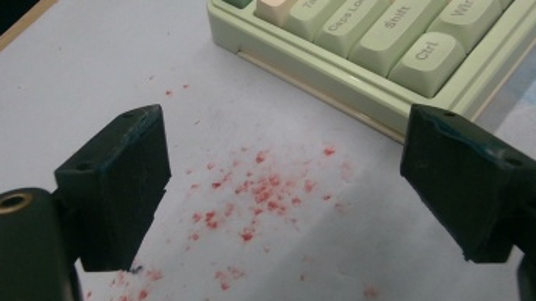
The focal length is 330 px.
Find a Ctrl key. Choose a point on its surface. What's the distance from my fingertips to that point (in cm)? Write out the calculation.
Where the fingertips would meet: at (283, 132), depth ~ 10.8 cm
Ctrl key: at (426, 66), depth ~ 11.5 cm
Ahead = object depth - fingertip depth = 11.5 - 10.8 = 0.7 cm
Right of the fingertips ~ 5.0 cm
Down from the fingertips ~ -2.3 cm
Straight-line distance = sqrt(ahead**2 + right**2 + down**2) = sqrt(0.7**2 + 5.0**2 + (-2.3)**2) = 5.5 cm
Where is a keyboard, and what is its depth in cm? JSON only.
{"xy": [388, 35], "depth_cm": 12.6}
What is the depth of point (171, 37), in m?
0.23
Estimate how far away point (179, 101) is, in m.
0.20
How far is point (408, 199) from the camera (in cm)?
12.4
